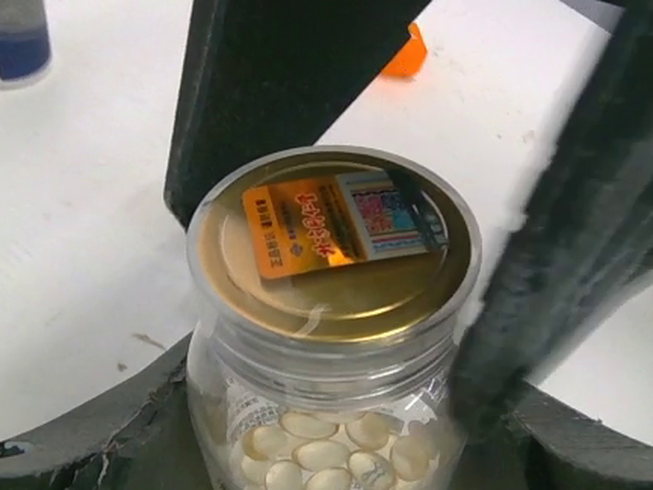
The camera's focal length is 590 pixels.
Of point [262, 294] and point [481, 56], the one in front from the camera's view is point [262, 294].
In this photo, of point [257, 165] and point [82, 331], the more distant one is point [82, 331].
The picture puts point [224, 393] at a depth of 3.5 inches.
